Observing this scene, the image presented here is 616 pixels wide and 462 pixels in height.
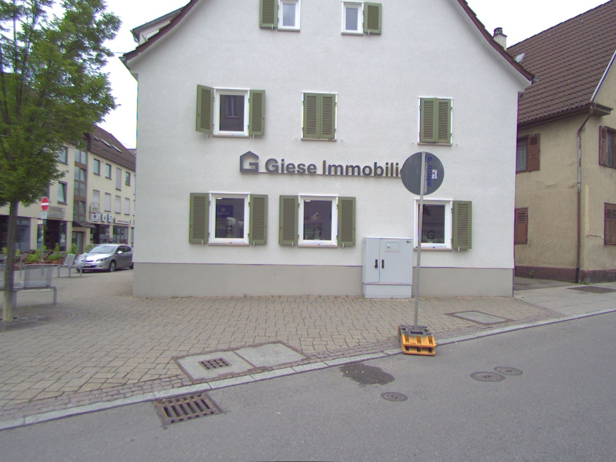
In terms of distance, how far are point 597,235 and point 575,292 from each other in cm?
479

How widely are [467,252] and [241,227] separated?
579 centimetres

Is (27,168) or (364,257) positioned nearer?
(27,168)

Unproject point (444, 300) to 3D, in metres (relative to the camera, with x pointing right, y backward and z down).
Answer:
(3.11, -8.75, 1.52)

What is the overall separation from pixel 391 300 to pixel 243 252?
3693mm

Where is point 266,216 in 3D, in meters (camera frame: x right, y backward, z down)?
(-1.02, -9.29, -0.33)

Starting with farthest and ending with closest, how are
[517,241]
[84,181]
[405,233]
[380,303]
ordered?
1. [84,181]
2. [517,241]
3. [405,233]
4. [380,303]

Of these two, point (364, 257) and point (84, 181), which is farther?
point (84, 181)

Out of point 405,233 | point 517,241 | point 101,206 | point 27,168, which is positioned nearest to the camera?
point 27,168

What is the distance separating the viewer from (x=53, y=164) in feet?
22.2

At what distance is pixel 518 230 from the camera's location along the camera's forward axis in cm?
1528

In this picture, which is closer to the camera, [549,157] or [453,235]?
[453,235]

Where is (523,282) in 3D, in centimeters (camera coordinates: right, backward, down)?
(702, -1257, 160)

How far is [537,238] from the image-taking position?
14.6 metres

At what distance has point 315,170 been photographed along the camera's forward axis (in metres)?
9.42

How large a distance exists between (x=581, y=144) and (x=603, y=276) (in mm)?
4697

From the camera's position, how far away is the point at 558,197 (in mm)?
14027

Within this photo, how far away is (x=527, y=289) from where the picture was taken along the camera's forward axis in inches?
422

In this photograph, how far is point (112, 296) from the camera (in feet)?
29.0

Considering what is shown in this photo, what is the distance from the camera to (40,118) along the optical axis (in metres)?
6.57

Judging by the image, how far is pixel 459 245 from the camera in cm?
966

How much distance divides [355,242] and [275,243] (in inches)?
79.0

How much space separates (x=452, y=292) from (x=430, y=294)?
67cm
